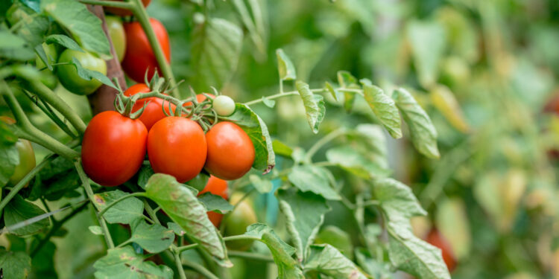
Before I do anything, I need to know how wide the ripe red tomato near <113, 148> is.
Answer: 6.2cm
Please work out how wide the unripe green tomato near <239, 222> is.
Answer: 3.8cm
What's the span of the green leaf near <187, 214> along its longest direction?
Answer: 9.3cm
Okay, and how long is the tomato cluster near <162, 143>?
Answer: 14.8cm
